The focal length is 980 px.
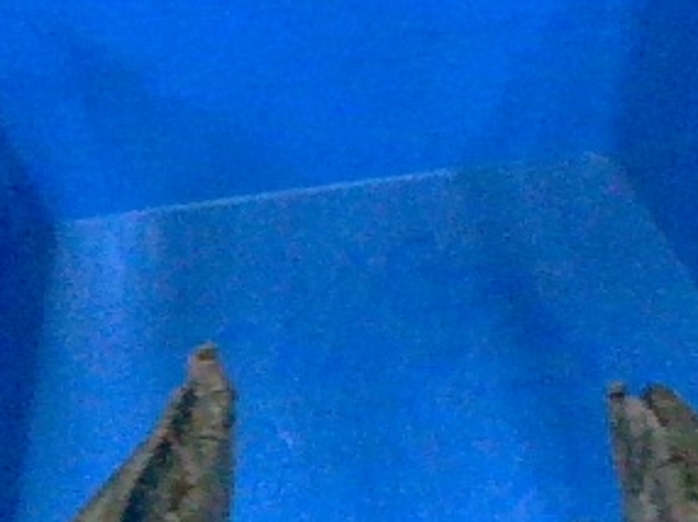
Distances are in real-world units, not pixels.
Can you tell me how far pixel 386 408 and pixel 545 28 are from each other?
185mm

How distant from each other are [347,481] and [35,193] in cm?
20.9

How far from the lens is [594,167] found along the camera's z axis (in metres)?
0.463

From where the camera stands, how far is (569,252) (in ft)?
1.395

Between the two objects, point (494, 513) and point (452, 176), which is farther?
point (452, 176)

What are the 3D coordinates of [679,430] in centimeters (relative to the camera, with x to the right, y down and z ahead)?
(3.0, 1.5, 8.8)

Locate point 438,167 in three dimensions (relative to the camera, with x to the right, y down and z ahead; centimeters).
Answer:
(4.3, -4.6, 46.9)

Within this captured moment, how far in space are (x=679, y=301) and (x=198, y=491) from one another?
1.146 feet

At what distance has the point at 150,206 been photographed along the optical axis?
0.464m

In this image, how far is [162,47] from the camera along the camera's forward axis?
1.378ft

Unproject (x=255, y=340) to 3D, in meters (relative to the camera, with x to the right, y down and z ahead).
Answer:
(-0.039, 0.032, 0.406)

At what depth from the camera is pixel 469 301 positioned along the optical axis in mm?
411

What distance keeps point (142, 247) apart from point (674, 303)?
0.234 meters

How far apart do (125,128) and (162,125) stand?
17 millimetres

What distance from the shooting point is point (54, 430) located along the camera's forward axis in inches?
14.79

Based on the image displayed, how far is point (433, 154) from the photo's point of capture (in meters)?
0.465

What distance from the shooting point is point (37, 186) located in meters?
0.452

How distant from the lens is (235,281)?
0.430 m

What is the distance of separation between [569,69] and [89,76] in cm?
21.7
